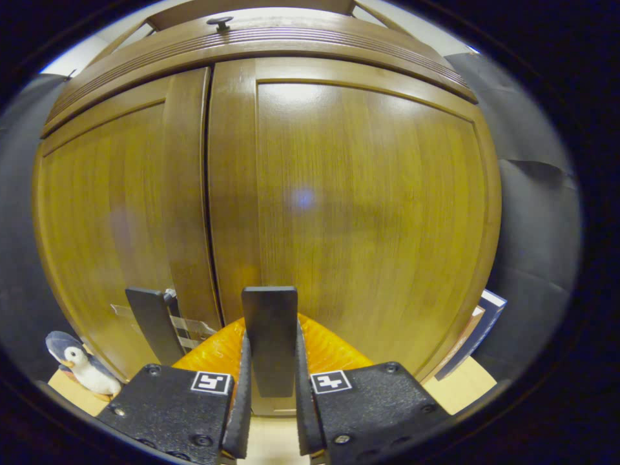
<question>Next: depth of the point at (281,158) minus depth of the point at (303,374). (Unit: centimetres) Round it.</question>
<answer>~5 centimeters.</answer>
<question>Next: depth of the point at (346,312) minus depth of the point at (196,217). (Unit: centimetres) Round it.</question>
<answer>~4 centimeters.</answer>
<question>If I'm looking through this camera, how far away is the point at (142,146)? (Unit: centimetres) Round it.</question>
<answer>~10 centimeters.</answer>
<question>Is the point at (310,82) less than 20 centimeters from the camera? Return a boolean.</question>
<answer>True</answer>
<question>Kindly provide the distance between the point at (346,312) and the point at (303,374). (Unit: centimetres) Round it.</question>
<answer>~9 centimeters.</answer>
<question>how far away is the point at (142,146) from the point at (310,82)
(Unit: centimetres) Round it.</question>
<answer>~13 centimeters.</answer>
